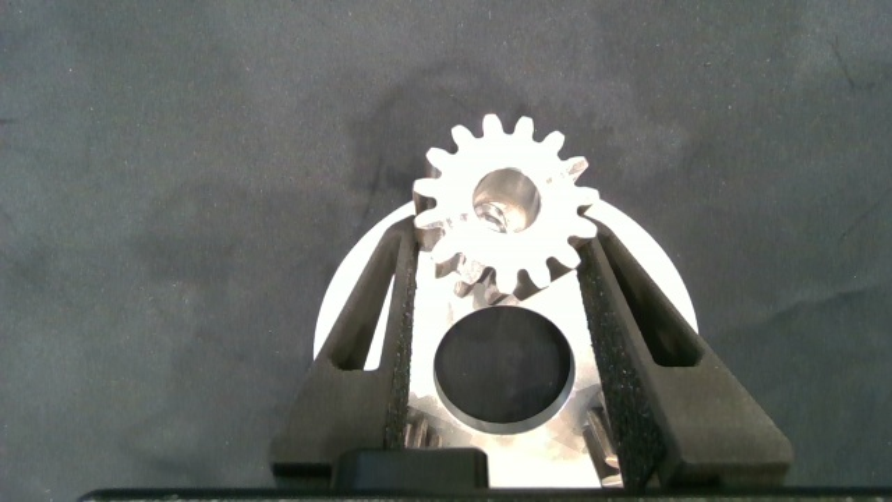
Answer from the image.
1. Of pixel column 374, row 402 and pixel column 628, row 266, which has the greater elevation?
Pixel column 374, row 402
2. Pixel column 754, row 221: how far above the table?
Roughly 0.00 m
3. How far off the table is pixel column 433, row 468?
Roughly 0.10 m
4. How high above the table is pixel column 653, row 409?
Roughly 0.09 m
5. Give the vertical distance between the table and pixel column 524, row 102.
Roughly 0.00 m
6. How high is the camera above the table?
Roughly 0.16 m
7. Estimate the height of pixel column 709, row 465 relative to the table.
Roughly 0.10 m
